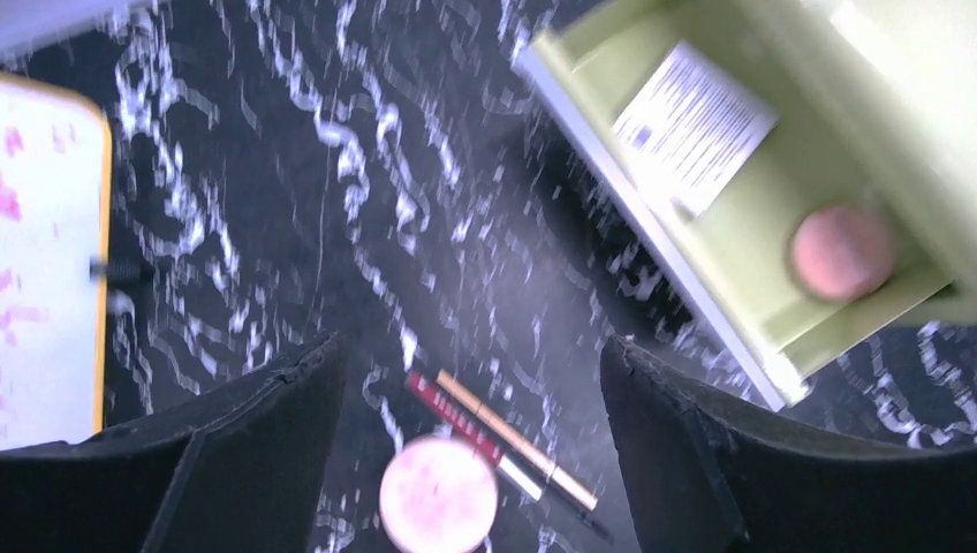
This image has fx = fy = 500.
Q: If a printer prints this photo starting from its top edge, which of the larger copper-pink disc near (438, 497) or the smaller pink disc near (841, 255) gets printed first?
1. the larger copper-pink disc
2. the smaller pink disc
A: 2
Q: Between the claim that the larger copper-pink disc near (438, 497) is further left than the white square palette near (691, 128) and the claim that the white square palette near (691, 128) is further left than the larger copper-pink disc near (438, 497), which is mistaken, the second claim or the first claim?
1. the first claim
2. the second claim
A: 2
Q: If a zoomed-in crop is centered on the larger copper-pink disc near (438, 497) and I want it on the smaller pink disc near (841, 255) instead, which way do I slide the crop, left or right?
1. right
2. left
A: 1
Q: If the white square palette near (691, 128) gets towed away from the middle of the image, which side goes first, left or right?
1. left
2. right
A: 2
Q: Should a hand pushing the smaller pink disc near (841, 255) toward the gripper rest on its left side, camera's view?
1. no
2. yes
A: 1
